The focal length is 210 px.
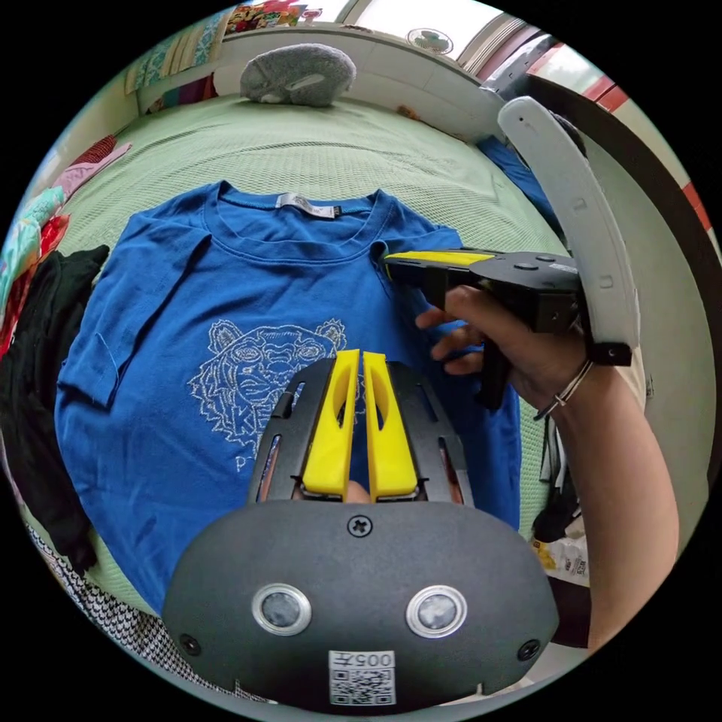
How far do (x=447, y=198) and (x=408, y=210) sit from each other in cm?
17.0

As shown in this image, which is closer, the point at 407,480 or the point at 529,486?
the point at 407,480

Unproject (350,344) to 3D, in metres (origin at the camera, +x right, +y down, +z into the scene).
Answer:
(-0.012, -0.021, 0.201)

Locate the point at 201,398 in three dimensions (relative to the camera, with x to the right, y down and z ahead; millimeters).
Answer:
(-134, 27, 143)

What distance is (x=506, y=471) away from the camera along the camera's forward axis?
217 millimetres

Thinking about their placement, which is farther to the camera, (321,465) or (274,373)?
(274,373)

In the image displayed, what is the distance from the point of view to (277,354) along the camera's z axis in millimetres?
176

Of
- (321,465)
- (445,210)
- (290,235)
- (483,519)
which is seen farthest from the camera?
(445,210)

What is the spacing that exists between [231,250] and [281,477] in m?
0.23

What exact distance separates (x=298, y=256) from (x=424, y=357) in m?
0.17

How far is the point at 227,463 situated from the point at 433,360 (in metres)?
0.22

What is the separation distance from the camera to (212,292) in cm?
16.6

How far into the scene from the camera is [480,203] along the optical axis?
1.296 feet

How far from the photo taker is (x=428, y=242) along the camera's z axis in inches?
10.74

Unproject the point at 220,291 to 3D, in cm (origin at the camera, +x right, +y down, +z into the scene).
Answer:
(-13.8, -7.2, 16.9)

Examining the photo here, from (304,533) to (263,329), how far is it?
0.17m

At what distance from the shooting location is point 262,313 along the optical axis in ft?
0.59

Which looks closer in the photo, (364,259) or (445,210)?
(364,259)

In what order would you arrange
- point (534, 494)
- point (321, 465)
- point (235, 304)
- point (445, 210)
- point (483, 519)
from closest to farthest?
point (483, 519) < point (321, 465) < point (235, 304) < point (534, 494) < point (445, 210)

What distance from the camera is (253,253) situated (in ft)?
0.61

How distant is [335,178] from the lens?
0.26 m

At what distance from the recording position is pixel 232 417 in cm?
15.3

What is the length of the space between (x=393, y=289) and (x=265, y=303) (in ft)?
0.46
